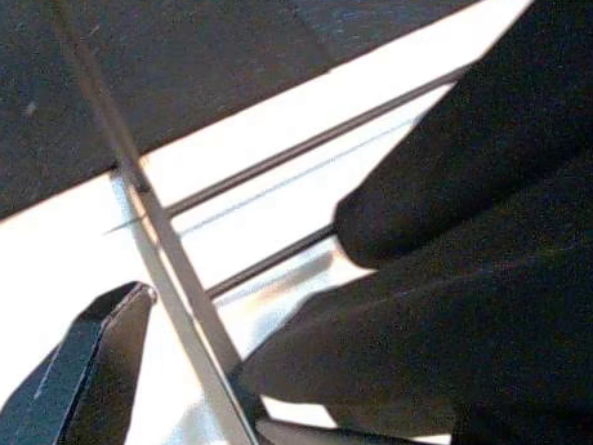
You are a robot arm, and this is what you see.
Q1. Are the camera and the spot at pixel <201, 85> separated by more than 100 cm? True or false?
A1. false

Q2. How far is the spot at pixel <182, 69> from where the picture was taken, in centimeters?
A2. The range from the camera to the spot at pixel <182, 69> is 77.6 cm.

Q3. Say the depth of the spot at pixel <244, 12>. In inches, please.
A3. The z-distance from the camera to the spot at pixel <244, 12> is 32.8 in.

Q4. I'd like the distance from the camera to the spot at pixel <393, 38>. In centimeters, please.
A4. The camera is separated from the spot at pixel <393, 38> by 83.8 cm.

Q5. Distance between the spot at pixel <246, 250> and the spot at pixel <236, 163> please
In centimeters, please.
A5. The real-world distance between the spot at pixel <246, 250> and the spot at pixel <236, 163> is approximately 13.0 cm.

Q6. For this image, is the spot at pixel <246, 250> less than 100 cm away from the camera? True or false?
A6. true

